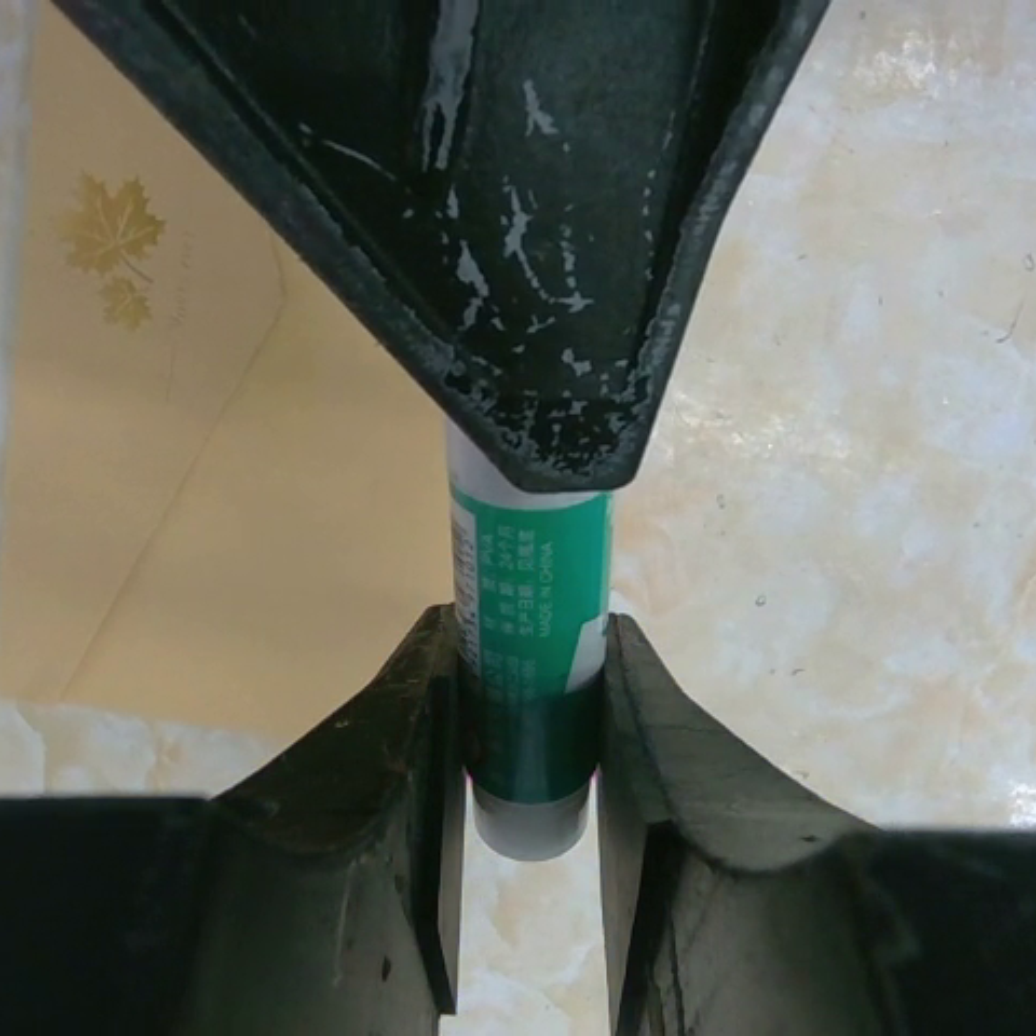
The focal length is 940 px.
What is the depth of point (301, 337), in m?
0.214
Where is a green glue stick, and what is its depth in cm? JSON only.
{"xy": [532, 538], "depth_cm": 10.1}
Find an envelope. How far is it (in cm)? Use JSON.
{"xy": [227, 562], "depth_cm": 22.8}
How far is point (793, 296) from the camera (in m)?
0.220
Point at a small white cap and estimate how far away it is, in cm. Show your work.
Pixel: (532, 832)
Edges: (475, 822), (585, 822)
Apparent span = 585 - 475 = 110 px
True span ≈ 1.5 cm
Depth = focal length * true span / apparent span = 940 * 1.5 / 110 = 12.8 cm
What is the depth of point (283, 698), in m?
0.239
